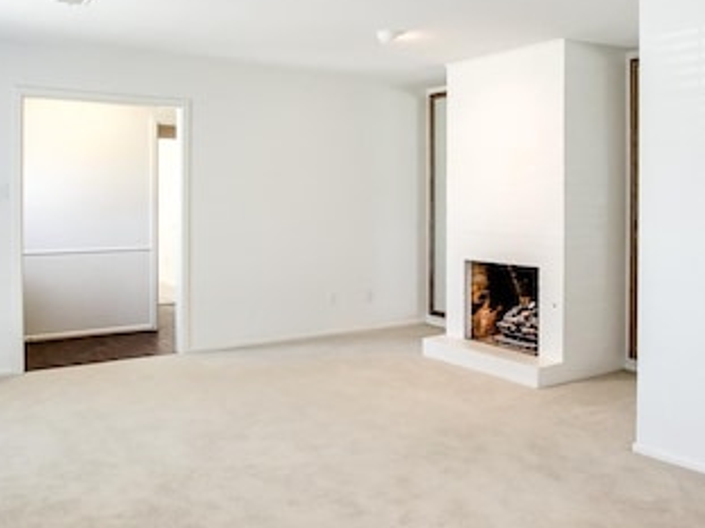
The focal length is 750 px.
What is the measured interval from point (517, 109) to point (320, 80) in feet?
7.29

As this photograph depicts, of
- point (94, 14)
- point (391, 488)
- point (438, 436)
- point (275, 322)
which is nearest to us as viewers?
point (391, 488)

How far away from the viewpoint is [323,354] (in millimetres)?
6412

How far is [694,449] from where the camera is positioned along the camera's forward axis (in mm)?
3527

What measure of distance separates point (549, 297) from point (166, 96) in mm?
3501

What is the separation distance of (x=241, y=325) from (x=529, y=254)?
2690 mm

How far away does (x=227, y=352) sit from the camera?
6617 millimetres

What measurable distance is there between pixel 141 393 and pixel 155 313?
280cm

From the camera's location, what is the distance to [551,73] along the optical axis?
5.27 metres

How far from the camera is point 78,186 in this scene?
777cm

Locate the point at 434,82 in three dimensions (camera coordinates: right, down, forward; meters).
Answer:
(0.83, -1.82, 7.40)

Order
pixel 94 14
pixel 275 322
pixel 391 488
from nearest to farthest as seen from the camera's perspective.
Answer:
pixel 391 488
pixel 94 14
pixel 275 322

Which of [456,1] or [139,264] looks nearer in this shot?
[456,1]

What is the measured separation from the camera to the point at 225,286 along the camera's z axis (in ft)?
22.2

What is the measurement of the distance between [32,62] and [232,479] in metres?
3.83

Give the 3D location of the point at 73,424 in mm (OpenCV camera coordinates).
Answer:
(-1575, 915, 4711)

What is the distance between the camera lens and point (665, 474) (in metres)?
3.48

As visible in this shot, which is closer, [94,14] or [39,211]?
[94,14]

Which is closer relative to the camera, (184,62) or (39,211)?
(184,62)

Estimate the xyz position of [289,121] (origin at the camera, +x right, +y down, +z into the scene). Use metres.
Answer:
(-0.56, -1.31, 6.95)

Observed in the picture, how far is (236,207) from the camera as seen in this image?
6758 millimetres

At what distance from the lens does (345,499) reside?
339 centimetres

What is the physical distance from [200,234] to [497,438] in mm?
3448
